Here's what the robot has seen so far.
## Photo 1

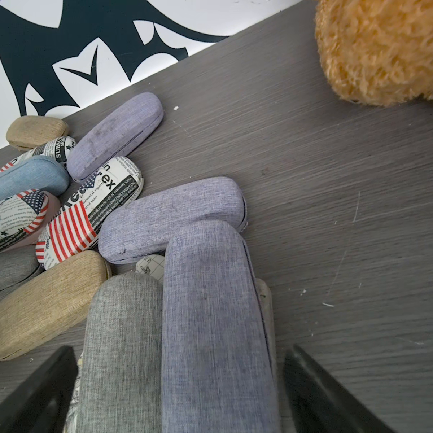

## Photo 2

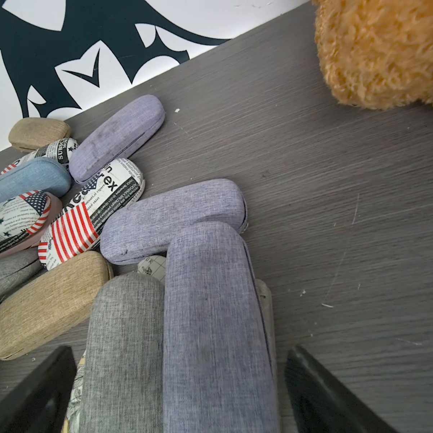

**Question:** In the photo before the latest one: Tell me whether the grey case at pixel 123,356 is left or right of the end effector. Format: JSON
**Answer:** {"answer": "left"}

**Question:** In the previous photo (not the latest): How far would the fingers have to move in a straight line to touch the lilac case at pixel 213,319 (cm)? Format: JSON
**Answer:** {"answer_cm": 5.5}

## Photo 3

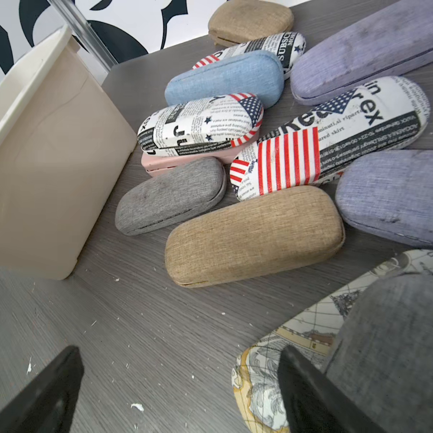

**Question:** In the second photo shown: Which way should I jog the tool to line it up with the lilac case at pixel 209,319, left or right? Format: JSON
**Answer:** {"answer": "right"}

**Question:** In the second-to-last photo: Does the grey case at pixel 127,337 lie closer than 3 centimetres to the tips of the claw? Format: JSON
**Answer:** {"answer": false}

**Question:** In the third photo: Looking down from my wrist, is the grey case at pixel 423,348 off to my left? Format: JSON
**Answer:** {"answer": false}

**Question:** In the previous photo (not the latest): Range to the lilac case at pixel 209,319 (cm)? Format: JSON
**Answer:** {"answer_cm": 14.9}

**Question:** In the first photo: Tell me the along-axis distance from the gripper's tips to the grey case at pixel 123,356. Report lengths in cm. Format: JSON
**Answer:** {"answer_cm": 4.0}

